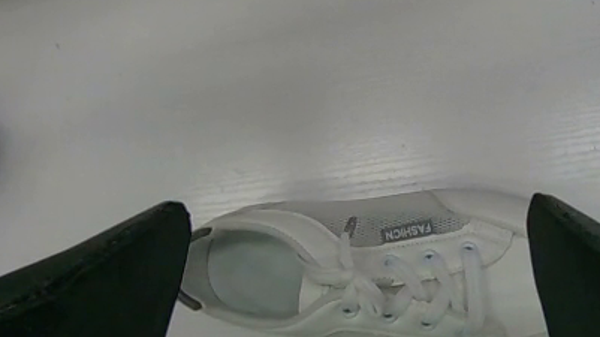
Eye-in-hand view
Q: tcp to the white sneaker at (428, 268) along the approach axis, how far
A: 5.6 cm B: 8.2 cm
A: A: 5.6 cm
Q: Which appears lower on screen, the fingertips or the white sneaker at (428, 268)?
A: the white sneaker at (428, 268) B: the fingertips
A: A: the white sneaker at (428, 268)
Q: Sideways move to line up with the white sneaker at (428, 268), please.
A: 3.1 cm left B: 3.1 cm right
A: B: 3.1 cm right
